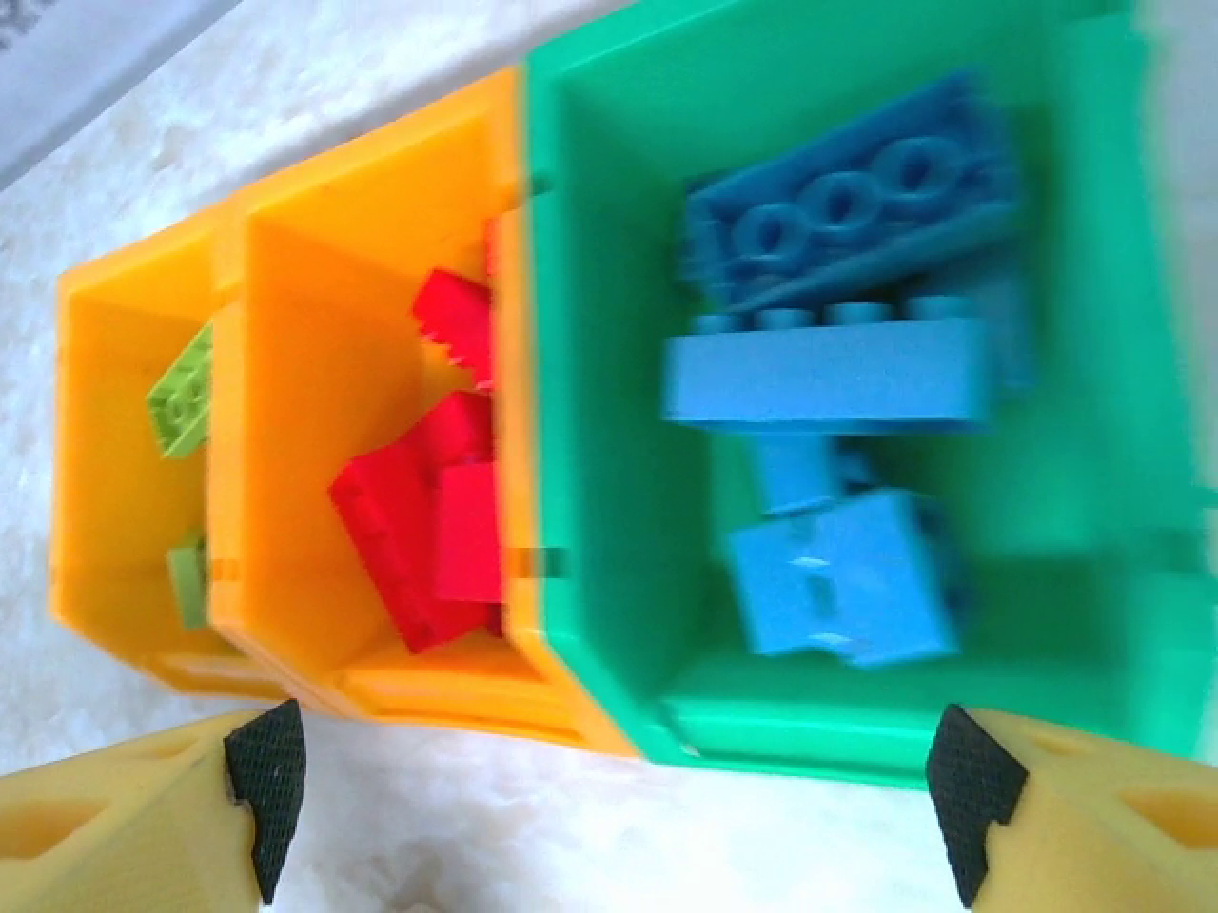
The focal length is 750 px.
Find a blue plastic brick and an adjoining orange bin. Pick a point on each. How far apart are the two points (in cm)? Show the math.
Blue plastic brick: pixel (910, 185), depth ≈ 15.5 cm
Adjoining orange bin: pixel (134, 305), depth ≈ 30.5 cm
Offset in the image plane ≈ 25.9 cm
Depth offset = 30.5 - 15.5 = 15.0 cm
Straight-line distance = sqrt(offset in the image plane^2 + depth offset^2) = sqrt(25.9^2 + 15.0^2) = 29.9 cm
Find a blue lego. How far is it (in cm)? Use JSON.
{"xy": [986, 276], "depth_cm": 16.4}
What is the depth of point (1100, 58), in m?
0.118
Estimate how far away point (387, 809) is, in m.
0.298
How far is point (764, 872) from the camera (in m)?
0.217
